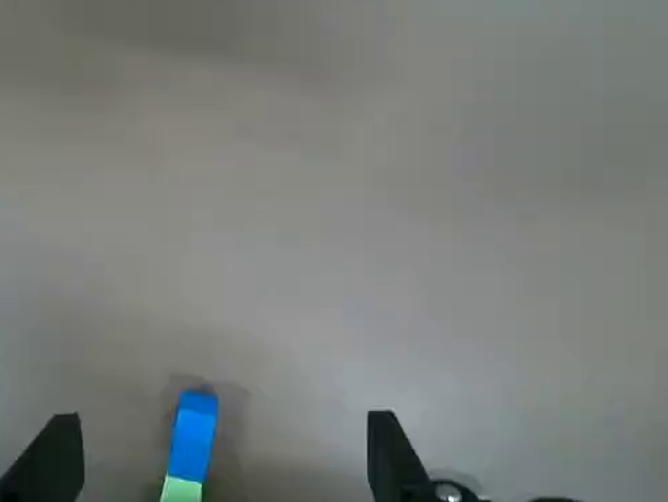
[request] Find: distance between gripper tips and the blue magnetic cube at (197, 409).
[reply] 10.6 cm
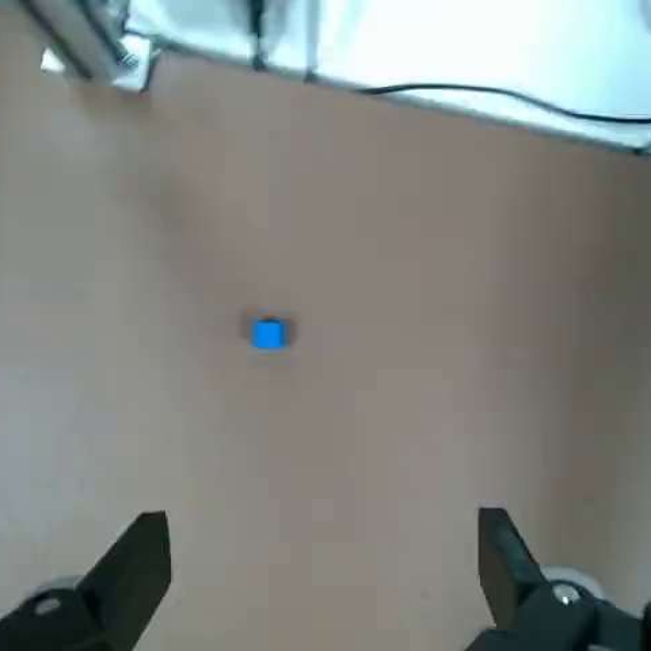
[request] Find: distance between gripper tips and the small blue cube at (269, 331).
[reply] 27.6 cm
